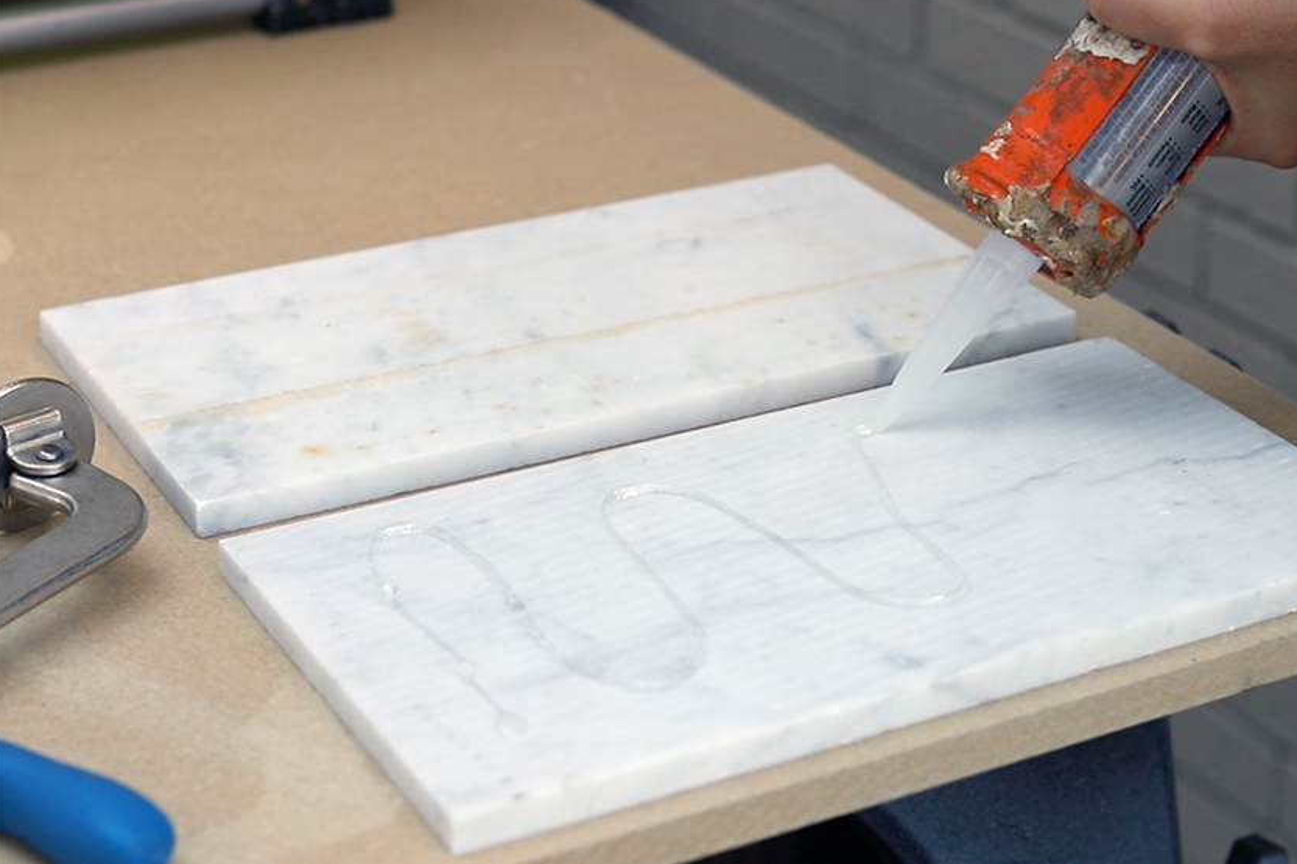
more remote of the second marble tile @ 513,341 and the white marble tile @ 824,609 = second marble tile
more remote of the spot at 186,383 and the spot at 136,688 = spot at 186,383
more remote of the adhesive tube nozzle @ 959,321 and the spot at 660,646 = adhesive tube nozzle @ 959,321
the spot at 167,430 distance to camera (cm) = 74.6
